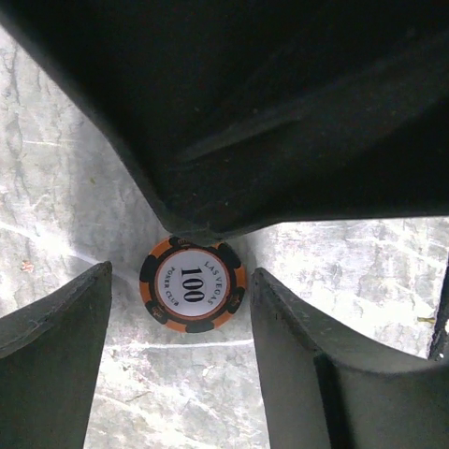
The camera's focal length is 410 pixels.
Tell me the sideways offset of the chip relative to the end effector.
Right by 0.2 inches.
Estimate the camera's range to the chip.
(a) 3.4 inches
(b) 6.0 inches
b
